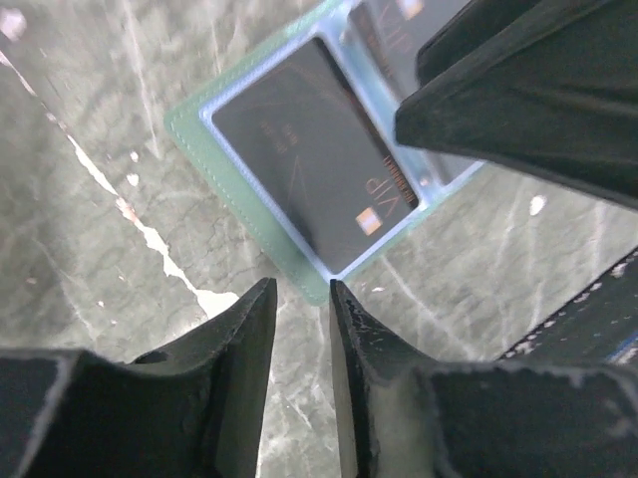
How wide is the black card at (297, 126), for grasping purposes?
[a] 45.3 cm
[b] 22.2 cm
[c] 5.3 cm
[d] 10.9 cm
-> c
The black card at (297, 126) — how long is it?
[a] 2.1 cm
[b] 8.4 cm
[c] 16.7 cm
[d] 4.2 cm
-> b
